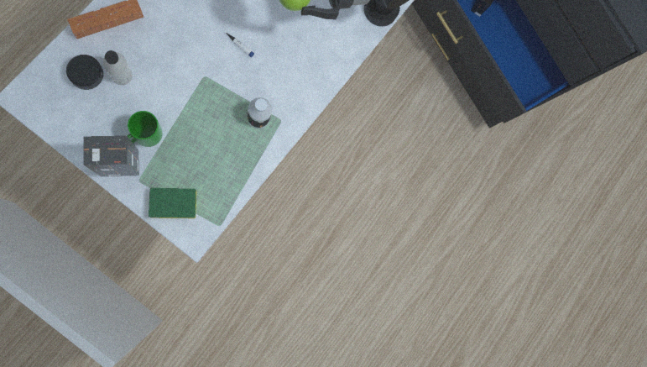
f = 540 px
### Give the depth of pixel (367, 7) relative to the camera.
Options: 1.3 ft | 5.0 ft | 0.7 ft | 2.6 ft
5.0 ft

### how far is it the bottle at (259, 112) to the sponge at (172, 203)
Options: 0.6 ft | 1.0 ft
1.0 ft

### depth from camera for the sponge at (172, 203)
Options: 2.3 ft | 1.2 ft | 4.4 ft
4.4 ft

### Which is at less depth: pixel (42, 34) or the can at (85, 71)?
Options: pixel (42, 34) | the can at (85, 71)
the can at (85, 71)

